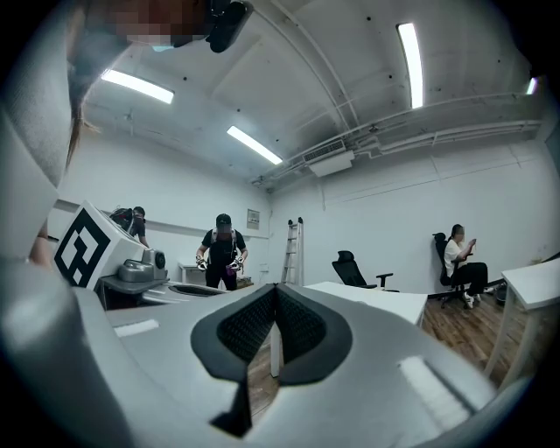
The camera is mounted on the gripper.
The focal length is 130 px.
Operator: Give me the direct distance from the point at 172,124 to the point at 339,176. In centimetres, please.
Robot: around 368 cm
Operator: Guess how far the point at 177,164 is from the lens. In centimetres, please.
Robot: around 229 cm
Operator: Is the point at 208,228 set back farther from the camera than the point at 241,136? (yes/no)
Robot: yes
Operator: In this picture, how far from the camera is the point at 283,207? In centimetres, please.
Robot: around 379 cm
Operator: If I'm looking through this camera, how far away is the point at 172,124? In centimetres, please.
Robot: around 178 cm
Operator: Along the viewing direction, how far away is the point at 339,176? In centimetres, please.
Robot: around 285 cm
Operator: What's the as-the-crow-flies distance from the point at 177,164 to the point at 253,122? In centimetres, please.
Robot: around 181 cm
